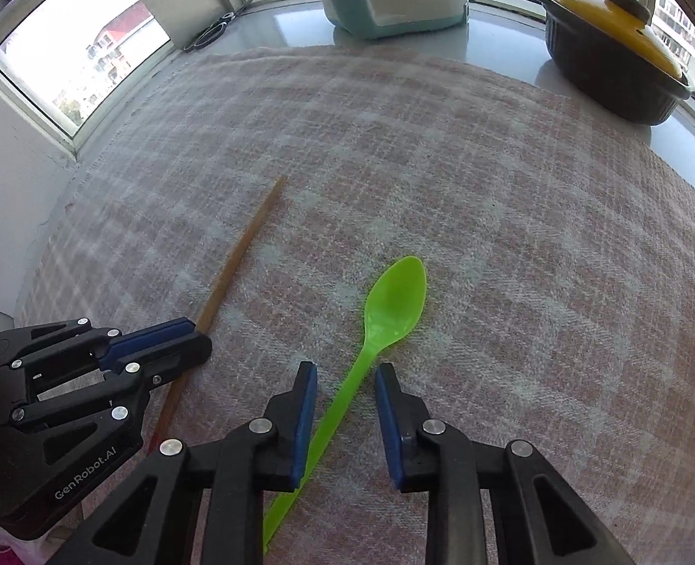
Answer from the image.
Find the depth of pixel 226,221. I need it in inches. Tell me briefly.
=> Pixel 226,221 appears at a camera distance of 6.9 inches.
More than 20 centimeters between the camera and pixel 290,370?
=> No.
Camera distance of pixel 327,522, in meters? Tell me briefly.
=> From the lens, pixel 327,522 is about 0.105 meters away.
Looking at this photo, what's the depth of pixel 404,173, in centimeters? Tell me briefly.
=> Pixel 404,173 appears at a camera distance of 15.7 centimeters.
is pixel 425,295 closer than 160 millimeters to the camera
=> Yes.
